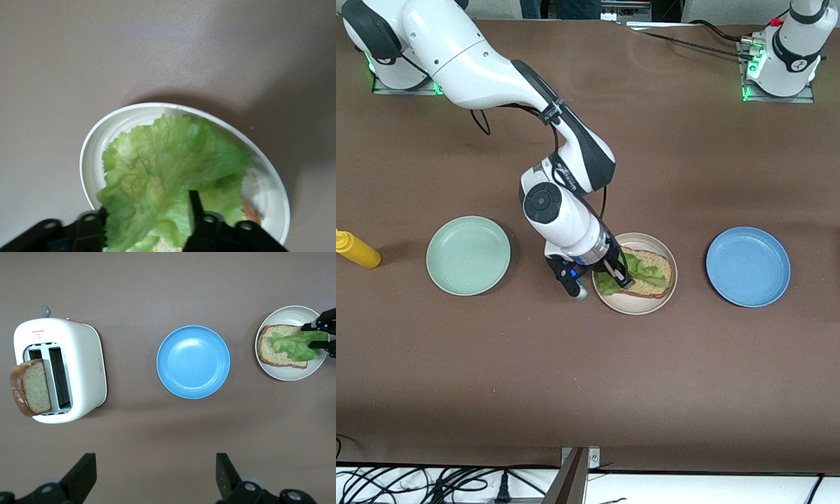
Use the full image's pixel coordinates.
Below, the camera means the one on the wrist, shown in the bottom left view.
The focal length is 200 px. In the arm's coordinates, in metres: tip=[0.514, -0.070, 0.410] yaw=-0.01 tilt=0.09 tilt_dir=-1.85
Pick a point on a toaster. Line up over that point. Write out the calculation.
Toaster: at (78, 364)
Going straight down, the gripper lands at: (169, 377)
Gap right in the image ≈ -0.185 m
Gap up in the image ≈ 0.052 m
Image right, in the arm's axes = (cos(yaw), sin(yaw)) = (cos(-0.01), sin(-0.01)) = (1.000, -0.010)
Image up, in the arm's axes = (-sin(yaw), cos(yaw)) = (0.010, 1.000)
Move = gap right × image right + gap up × image up = -0.185 × (1.000, -0.010) + 0.052 × (0.010, 1.000) = (-0.184, 0.054) m
Goal = tip + move = (0.514, -0.070) + (-0.184, 0.054) = (0.330, -0.016) m
Distance to move = √((-0.184)² + 0.054²) = 0.192 m
Lined up before moving (within 0.02 m)? 0.192 ≥ 0.02, so no
